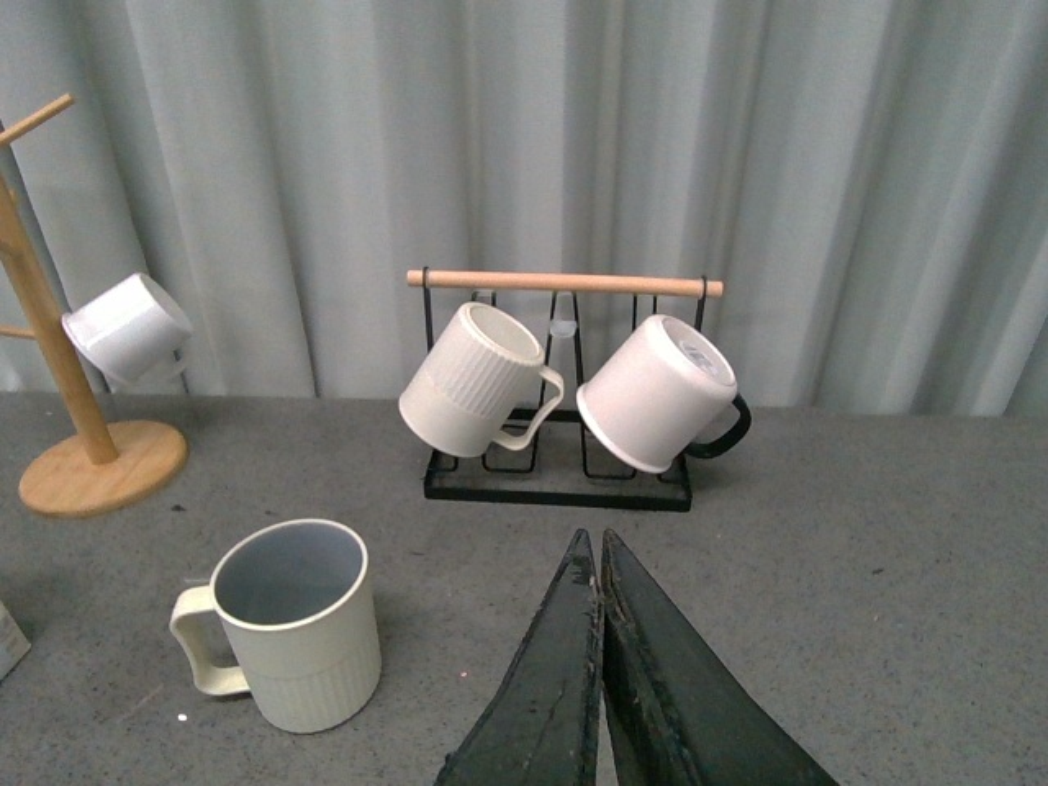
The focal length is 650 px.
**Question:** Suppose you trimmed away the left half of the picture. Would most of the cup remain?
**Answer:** no

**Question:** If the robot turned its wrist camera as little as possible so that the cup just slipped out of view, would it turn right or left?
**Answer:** right

